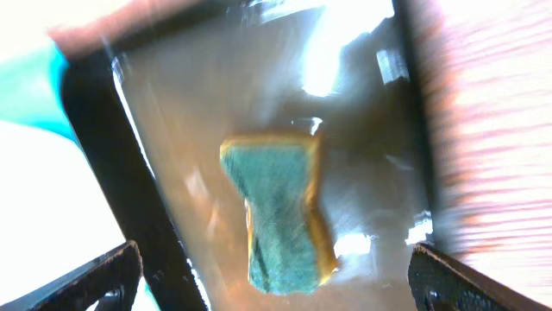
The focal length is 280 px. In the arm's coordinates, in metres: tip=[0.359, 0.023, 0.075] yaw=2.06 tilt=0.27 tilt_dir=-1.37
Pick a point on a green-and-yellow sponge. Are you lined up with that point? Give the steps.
Green-and-yellow sponge: pixel (280, 216)
Where the gripper would land: (303, 182)
Gap right in the image ≈ -0.012 m
Gap up in the image ≈ -0.021 m
Image right, in the arm's axes = (cos(yaw), sin(yaw)) = (cos(2.06), sin(2.06)) = (-0.470, 0.883)
Image up, in the arm's axes = (-sin(yaw), cos(yaw)) = (-0.883, -0.470)
Move = gap right × image right + gap up × image up = -0.012 × (-0.470, 0.883) + (-0.021) × (-0.883, -0.470) = (0.024, -0.001) m
Goal = tip + move = (0.359, 0.023) + (0.024, -0.001) = (0.383, 0.022) m
Length of the move = √(0.024² + (-0.001)²) = 0.024 m
Lined up (within 0.02 m)? 0.024 ≥ 0.02, so no
